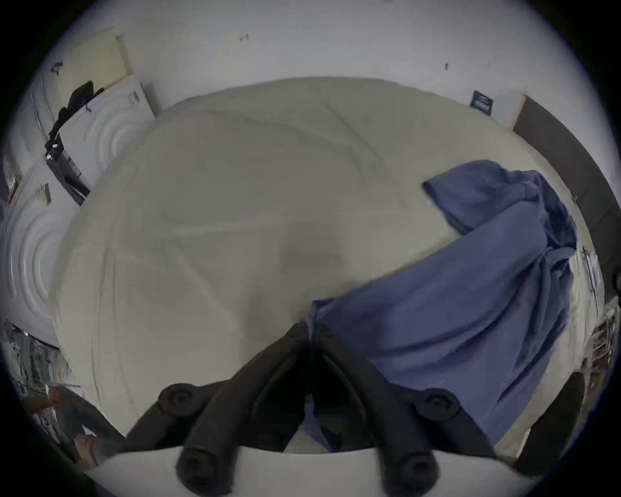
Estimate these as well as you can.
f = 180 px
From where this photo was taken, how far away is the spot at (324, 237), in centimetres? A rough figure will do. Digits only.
15

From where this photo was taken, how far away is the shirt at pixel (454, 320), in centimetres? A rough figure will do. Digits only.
11

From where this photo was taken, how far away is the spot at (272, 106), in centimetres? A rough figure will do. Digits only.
31

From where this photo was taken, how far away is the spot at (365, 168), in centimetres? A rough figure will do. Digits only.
19

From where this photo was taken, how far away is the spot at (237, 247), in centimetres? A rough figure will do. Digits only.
15

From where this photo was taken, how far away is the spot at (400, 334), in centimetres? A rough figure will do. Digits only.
12

